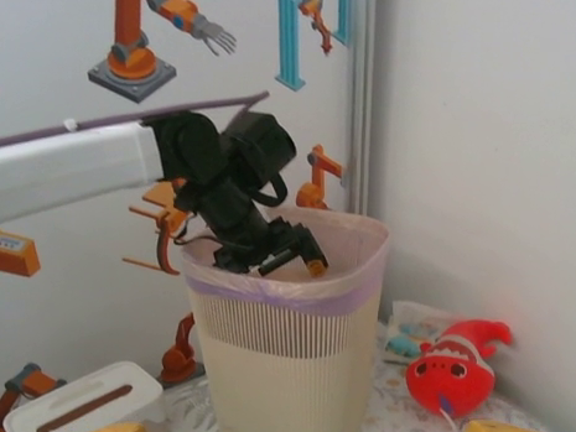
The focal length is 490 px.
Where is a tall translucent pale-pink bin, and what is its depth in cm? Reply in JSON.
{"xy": [286, 337], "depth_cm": 55.6}
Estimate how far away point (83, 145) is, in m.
0.402
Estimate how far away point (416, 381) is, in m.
0.748
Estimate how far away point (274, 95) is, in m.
0.829
